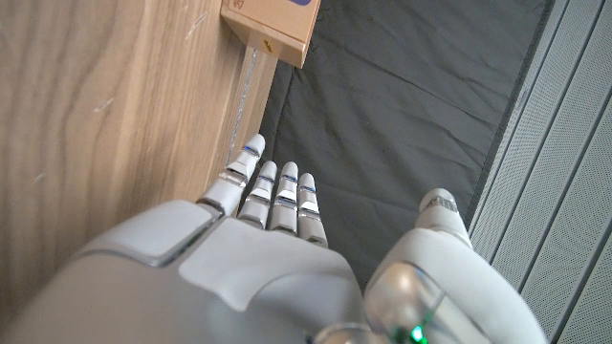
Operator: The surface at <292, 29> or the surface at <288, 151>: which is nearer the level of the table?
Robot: It's the surface at <292, 29>.
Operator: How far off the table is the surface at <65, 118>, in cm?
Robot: Its height is 0.0 cm.
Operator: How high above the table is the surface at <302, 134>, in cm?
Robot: Its height is 12.5 cm.
